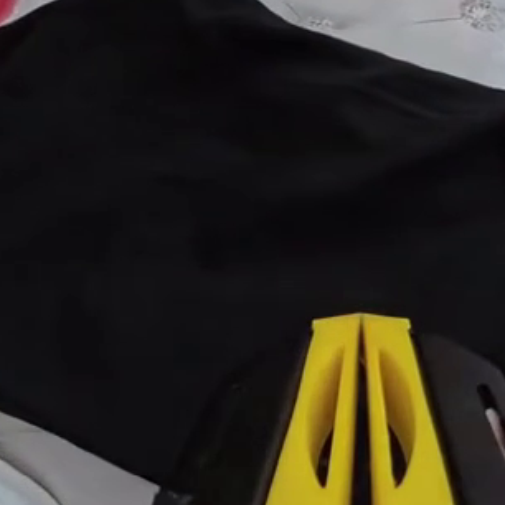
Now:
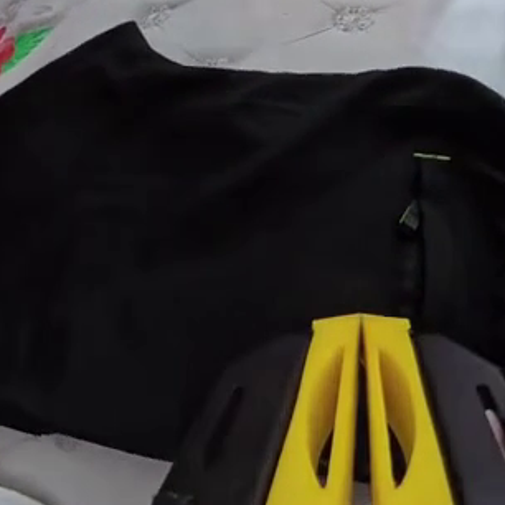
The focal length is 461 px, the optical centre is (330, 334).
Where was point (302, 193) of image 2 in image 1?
[417, 224]
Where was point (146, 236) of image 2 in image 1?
[215, 226]
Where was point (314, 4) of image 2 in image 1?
out of view
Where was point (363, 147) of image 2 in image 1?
[494, 186]
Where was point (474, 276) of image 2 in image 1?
out of view
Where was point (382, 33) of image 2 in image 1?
out of view
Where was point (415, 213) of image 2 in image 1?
out of view
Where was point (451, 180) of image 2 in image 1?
out of view
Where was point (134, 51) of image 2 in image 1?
out of view
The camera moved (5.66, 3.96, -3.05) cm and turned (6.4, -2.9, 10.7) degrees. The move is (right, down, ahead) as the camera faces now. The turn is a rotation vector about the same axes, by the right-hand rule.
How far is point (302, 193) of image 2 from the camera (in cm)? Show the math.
Same point in image 1: (417, 224)
Lens distortion: small
Corrected for the turn = (417, 224) rotated by (-6.4, 2.9, -10.7) degrees = (422, 260)
Disparity in x = 422 - 302 = 120 px
Pixels from centre = 422 - 330 = 92 px
Depth = (focal length * move right - pixels from centre * move ahead) / disparity = (461 * 5.66 - 92 * (-3.05)) / 120 = (2609.26 - (-280.6)) / 120 = 2889.86 / 120 = 24.1 cm
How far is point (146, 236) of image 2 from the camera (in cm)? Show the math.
Same point in image 1: (215, 226)
Lens distortion: too large to triangulate
Depth: about 25.7 cm
